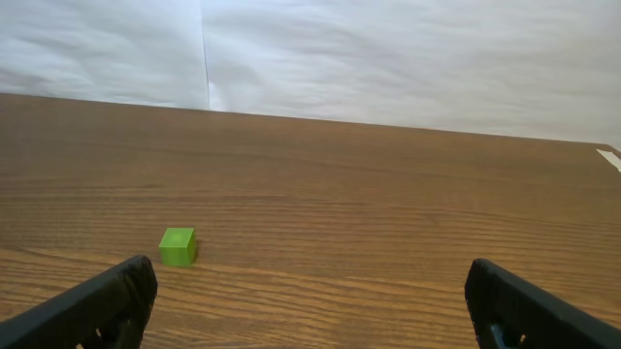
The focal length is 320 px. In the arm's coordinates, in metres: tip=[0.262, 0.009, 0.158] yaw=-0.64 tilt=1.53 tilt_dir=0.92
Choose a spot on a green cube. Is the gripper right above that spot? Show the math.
Green cube: pixel (179, 246)
Going straight down, the gripper lands: below the image
Offset right in the image ≈ -0.117 m
Offset up in the image ≈ 0.152 m
Image right, in the arm's axes = (cos(yaw), sin(yaw)) = (cos(-0.64), sin(-0.64)) = (0.802, -0.597)
Image up, in the arm's axes = (-sin(yaw), cos(yaw)) = (0.597, 0.802)
Move = offset right · image right + offset up · image up = -0.117 · (0.802, -0.597) + 0.152 · (0.597, 0.802) = (-0.003, 0.192) m
Target = tip + move = (0.262, 0.009) + (-0.003, 0.192) = (0.259, 0.201) m
Length of the move = √((-0.003)² + 0.192²) = 0.192 m
Lined up (within 0.02 m)? 0.192 ≥ 0.02, so no
